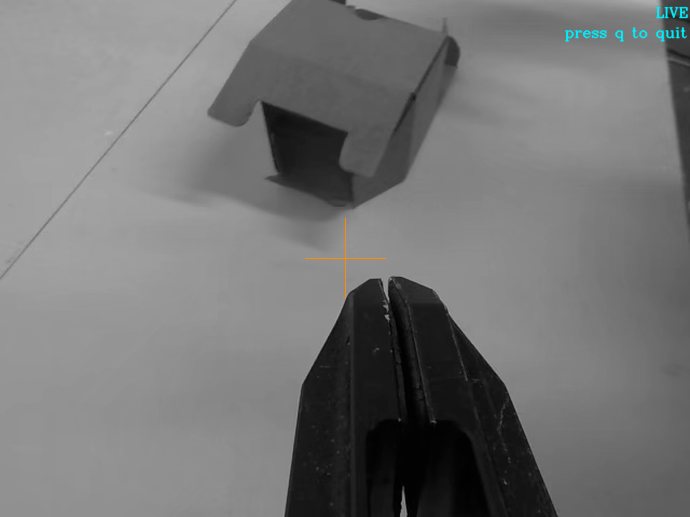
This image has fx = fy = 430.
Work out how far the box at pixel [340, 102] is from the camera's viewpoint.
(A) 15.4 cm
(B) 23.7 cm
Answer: (B)
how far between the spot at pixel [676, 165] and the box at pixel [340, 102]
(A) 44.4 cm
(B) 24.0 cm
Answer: (B)
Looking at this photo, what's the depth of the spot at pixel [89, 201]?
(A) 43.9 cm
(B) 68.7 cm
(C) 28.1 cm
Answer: (C)
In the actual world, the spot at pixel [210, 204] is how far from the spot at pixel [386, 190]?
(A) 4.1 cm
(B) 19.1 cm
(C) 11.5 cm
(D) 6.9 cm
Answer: (C)
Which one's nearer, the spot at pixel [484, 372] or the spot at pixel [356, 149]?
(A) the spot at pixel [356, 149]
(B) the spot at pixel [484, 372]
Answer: (B)
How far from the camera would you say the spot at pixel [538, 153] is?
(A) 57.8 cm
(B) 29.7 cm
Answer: (B)
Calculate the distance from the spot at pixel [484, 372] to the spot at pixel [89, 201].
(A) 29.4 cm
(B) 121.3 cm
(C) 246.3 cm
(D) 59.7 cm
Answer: (A)
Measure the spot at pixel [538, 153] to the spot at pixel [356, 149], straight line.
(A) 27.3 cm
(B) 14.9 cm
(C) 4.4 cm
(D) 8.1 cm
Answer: (B)
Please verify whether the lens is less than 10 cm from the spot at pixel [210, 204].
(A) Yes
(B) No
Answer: (B)
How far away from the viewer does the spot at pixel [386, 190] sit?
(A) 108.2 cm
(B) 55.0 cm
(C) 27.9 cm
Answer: (C)
